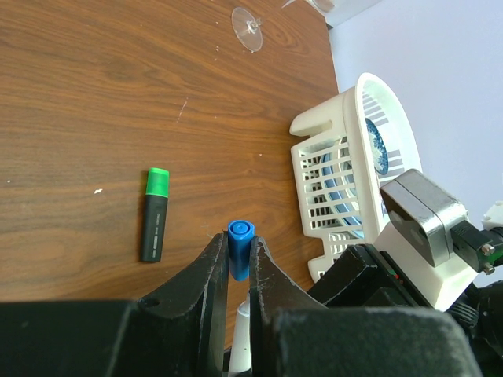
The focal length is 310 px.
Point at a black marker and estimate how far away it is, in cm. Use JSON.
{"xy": [154, 216], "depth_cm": 34.0}
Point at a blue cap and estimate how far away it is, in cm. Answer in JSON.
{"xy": [240, 236], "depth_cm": 13.3}
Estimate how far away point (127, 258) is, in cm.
32.5
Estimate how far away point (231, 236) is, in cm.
13.5
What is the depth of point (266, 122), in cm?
55.2
